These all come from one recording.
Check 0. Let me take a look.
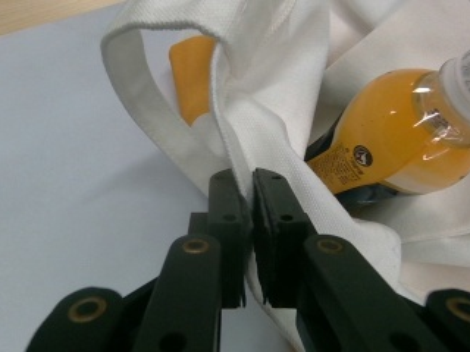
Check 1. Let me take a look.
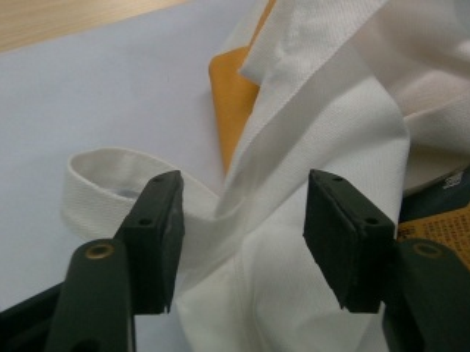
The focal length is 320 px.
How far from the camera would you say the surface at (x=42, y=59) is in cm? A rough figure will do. ~20 cm
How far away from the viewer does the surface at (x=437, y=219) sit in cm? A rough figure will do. ~12 cm
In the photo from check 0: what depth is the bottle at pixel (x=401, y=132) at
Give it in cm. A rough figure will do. ~14 cm
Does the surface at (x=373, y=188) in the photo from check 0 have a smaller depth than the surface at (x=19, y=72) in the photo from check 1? Yes
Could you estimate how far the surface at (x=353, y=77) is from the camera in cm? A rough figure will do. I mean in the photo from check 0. ~21 cm
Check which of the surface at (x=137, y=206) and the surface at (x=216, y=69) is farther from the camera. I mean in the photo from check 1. The surface at (x=216, y=69)
